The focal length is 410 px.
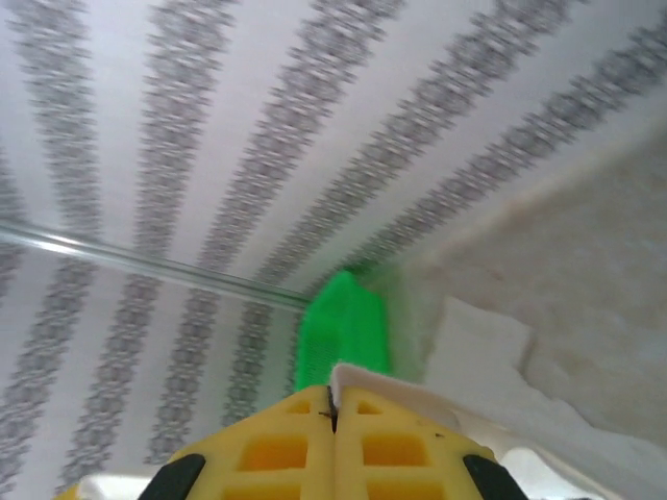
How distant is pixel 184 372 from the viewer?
2.919ft

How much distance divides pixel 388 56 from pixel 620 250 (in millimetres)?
319

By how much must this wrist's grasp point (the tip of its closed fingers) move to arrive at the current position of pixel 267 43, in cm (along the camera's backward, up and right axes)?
(-32.0, 25.0, -6.8)

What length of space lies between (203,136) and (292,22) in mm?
219

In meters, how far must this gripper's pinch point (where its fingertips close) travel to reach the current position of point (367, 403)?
0.014

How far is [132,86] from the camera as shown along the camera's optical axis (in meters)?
0.482

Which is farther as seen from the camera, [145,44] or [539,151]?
[539,151]

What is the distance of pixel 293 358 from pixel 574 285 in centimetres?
69.5

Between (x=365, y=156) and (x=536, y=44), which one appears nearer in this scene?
(x=536, y=44)

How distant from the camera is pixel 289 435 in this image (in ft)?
0.233

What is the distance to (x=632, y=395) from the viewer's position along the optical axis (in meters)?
0.385

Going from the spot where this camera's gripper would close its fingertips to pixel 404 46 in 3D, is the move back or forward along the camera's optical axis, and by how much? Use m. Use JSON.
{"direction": "forward", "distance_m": 0.307}

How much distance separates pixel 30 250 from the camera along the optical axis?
83.4 cm

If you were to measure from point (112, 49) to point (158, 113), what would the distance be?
92 mm

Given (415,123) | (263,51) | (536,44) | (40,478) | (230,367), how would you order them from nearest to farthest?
(536,44), (263,51), (415,123), (40,478), (230,367)

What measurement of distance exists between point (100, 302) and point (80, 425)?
24.1 cm

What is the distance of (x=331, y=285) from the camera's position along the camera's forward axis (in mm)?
886

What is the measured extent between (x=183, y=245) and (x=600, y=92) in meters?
0.751

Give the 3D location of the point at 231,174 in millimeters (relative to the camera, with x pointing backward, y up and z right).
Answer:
(-622, 121, -154)

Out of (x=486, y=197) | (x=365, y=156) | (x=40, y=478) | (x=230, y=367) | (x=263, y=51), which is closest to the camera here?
(x=263, y=51)

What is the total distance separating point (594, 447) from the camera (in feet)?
1.316

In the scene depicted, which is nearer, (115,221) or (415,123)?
(415,123)

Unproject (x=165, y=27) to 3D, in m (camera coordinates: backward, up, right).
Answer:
(-0.408, 0.228, -0.169)

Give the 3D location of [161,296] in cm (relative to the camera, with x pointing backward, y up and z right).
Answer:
(-92.3, -9.5, -39.0)

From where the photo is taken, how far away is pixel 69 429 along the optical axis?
0.763m

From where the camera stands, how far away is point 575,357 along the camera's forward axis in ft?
1.460

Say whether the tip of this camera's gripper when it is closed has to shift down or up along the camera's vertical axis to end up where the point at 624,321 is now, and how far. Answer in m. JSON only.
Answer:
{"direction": "down", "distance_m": 0.032}
